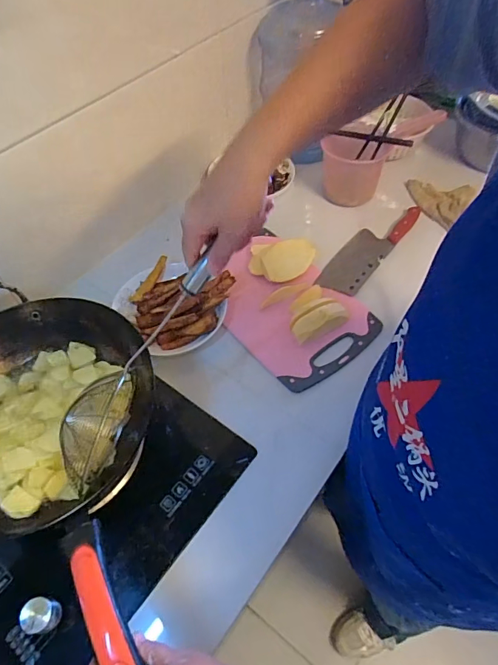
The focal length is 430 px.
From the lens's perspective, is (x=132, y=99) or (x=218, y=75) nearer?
(x=132, y=99)

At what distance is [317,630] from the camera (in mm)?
1056

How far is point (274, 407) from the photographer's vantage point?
668 mm

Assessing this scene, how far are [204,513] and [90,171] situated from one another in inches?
23.58

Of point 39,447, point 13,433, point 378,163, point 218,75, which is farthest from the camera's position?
point 218,75

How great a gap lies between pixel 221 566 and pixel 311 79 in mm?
551

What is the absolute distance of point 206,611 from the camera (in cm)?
50.9

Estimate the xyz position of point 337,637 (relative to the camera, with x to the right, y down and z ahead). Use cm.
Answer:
(21.8, 74.7, 104.5)

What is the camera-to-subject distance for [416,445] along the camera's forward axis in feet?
1.120

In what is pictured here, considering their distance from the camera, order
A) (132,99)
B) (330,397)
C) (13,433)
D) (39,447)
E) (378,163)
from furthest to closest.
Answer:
1. (378,163)
2. (132,99)
3. (330,397)
4. (13,433)
5. (39,447)

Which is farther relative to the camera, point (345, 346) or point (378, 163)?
point (378, 163)

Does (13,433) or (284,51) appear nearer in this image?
(13,433)

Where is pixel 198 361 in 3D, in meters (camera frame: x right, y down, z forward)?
(-0.084, 0.049, 0.709)

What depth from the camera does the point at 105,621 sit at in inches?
14.86

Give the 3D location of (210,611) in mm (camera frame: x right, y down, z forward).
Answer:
(-46, 333, 510)

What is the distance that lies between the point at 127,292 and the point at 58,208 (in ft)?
0.606

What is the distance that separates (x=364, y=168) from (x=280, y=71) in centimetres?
30.3

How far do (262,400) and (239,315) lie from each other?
0.170 m

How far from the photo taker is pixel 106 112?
0.708 meters

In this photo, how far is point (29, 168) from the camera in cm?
66.1

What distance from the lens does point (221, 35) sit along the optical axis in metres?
0.856

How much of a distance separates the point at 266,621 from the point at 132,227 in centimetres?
100.1

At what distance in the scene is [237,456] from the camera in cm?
62.3
